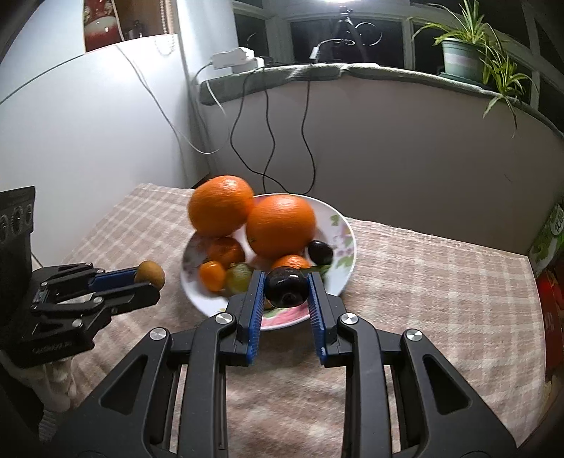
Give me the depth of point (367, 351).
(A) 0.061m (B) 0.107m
(A)
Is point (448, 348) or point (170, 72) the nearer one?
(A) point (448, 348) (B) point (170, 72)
(A)
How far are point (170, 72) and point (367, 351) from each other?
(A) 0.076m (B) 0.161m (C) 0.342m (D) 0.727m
(D)
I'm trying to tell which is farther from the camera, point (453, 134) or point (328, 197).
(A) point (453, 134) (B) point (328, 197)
(B)
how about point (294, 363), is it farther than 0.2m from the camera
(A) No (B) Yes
(A)
